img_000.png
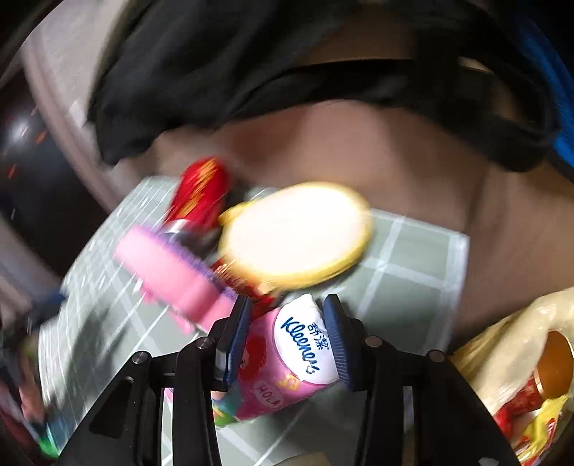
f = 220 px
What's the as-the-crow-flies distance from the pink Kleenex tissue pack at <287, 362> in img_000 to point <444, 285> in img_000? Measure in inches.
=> 4.2 inches
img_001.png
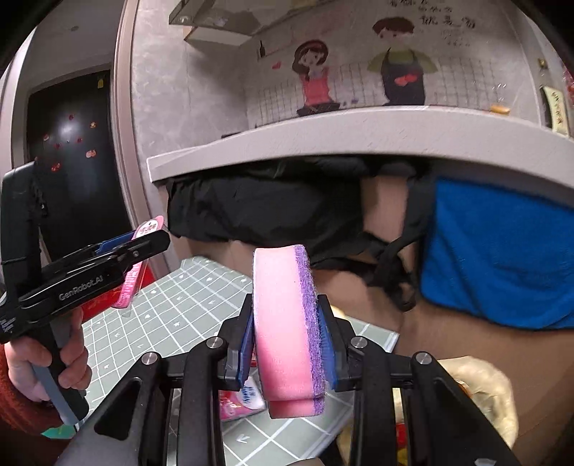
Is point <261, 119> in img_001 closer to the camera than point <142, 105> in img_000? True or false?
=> false
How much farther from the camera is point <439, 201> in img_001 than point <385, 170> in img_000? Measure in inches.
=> 2.4 inches
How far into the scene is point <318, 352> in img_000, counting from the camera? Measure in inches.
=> 3.8 inches
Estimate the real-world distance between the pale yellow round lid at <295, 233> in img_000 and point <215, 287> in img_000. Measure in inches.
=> 2.6 inches
